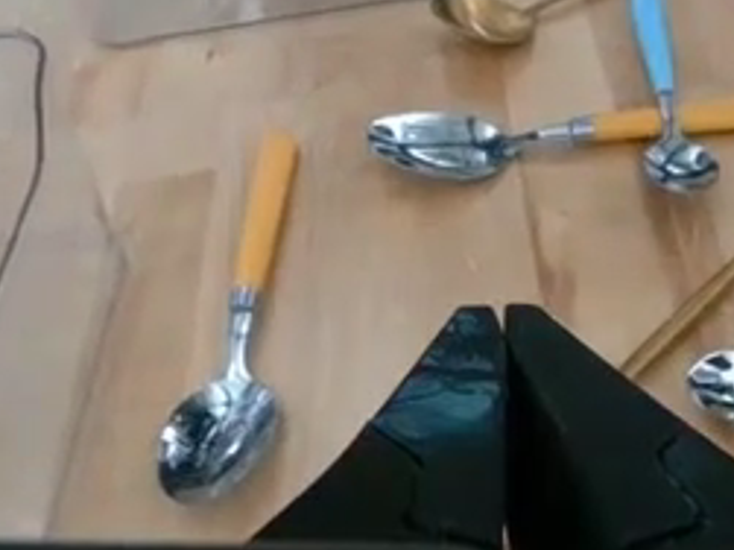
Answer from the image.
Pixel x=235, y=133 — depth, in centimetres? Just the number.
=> 46.6
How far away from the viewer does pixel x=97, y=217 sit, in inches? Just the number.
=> 17.5
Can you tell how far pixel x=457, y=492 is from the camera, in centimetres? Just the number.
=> 6.5
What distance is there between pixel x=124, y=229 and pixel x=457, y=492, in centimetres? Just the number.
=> 39.1
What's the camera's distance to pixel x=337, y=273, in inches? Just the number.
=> 15.5
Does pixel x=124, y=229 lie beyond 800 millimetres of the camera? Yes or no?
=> no
